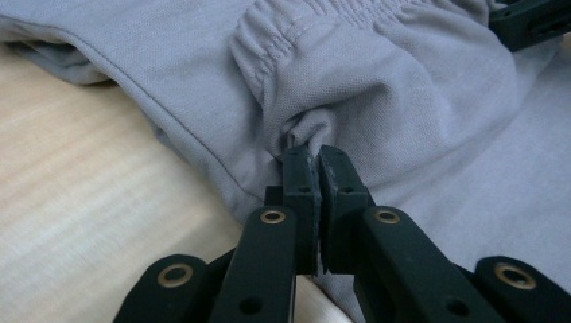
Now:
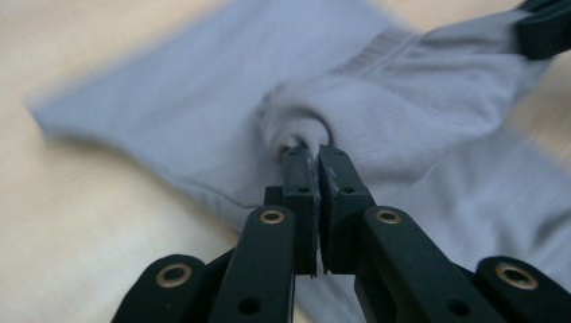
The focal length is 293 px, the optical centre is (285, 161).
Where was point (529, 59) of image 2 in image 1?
moved
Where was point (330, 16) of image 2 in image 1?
out of view
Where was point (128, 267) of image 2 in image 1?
out of view
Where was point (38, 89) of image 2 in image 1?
out of view
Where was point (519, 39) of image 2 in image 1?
moved
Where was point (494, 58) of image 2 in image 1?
out of view
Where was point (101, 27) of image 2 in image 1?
out of view
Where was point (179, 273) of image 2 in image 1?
on the gripper
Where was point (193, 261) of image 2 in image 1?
on the gripper
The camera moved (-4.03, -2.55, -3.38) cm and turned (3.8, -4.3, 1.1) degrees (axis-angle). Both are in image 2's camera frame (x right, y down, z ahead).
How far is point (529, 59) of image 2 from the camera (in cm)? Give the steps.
Same point in image 1: it moved, so can't triangulate
Estimated depth: about 14.1 cm
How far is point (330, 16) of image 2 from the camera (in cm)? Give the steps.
Same point in image 1: out of view, so can't triangulate
Estimated depth: about 23.7 cm
